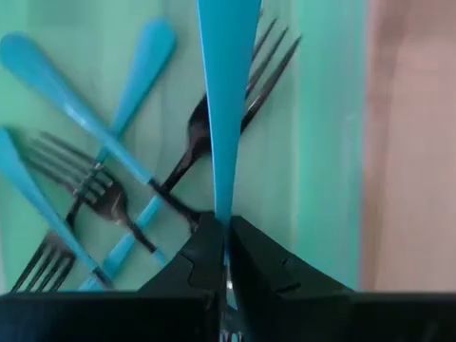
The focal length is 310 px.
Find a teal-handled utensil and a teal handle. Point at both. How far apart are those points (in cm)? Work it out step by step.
Teal-handled utensil: pixel (1, 150), depth ≈ 15.7 cm
Teal handle: pixel (20, 55), depth ≈ 14.9 cm
Gap across the image ≈ 4.8 cm
Depth gap = 15.7 - 14.9 = 0.8 cm
Straight-line distance = sqrt(gap across the image^2 + depth gap^2) = sqrt(4.8^2 + 0.8^2) = 4.9 cm
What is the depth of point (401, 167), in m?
0.133
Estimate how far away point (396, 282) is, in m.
0.139
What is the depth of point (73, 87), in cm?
15.3
